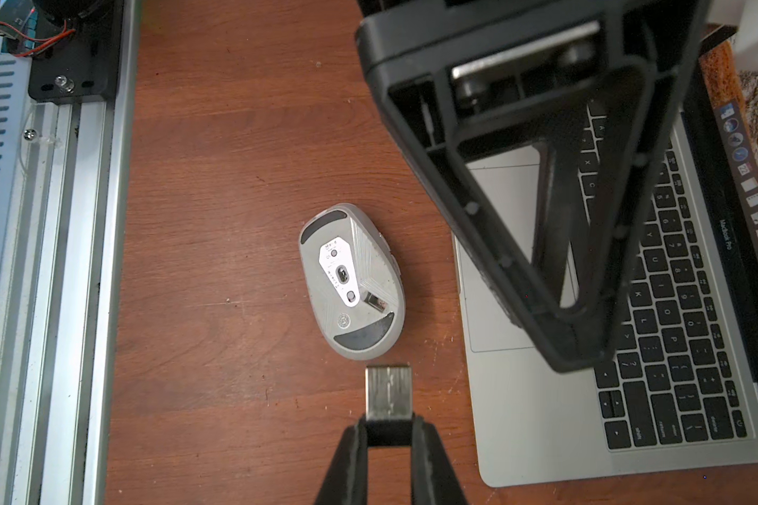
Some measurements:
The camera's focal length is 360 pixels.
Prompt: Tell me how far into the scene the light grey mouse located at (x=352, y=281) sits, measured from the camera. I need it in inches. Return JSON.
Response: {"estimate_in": 9.7}

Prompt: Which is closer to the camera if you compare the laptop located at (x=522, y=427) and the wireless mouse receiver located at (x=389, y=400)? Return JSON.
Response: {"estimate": "wireless mouse receiver"}

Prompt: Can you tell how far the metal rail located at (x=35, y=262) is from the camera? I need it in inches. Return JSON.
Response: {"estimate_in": 11.4}

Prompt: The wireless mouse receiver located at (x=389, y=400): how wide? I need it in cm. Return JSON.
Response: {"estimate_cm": 1.3}

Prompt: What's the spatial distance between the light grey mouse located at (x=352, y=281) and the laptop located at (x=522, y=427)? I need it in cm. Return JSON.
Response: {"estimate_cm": 15.9}

